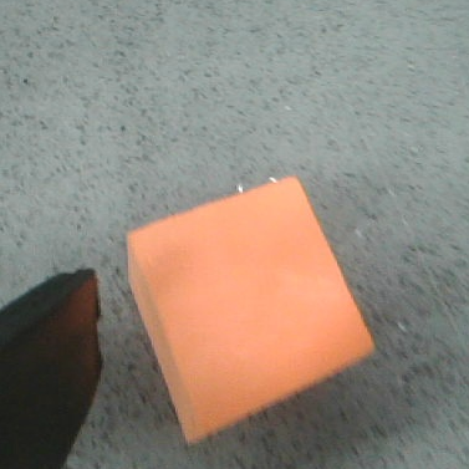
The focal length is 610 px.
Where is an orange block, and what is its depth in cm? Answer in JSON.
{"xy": [251, 319], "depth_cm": 18.4}
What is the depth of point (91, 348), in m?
0.094
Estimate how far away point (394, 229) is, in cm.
27.9
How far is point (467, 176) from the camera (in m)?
0.302
